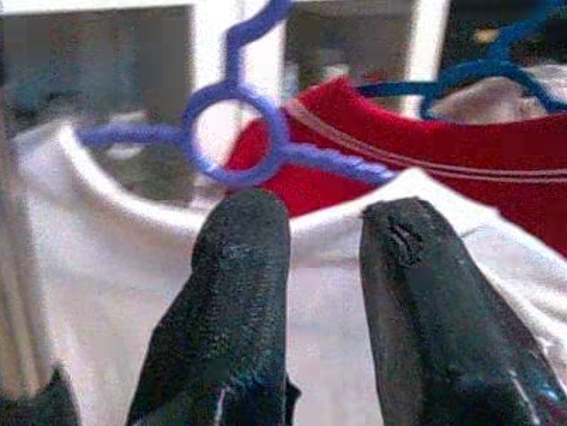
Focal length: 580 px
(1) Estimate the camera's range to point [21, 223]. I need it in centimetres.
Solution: ~18.2 cm
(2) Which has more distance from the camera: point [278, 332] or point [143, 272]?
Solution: point [143, 272]
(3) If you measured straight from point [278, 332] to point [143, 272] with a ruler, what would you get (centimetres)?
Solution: ~16.4 cm
